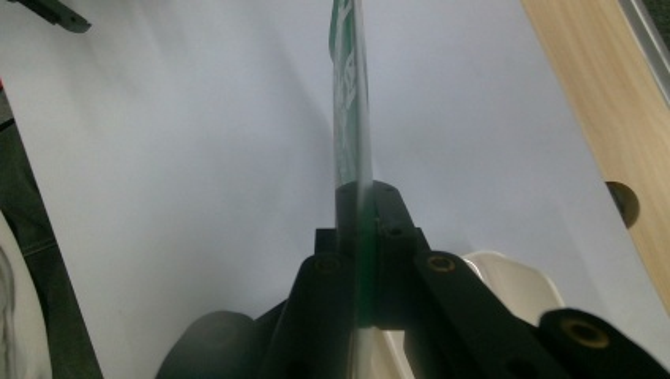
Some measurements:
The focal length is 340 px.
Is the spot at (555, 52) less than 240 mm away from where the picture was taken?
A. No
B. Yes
A
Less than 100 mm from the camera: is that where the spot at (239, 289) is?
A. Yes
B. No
B
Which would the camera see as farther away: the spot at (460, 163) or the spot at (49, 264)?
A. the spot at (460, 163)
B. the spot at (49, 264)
B
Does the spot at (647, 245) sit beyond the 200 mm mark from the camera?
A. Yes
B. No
A
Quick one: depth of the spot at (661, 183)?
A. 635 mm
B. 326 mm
B
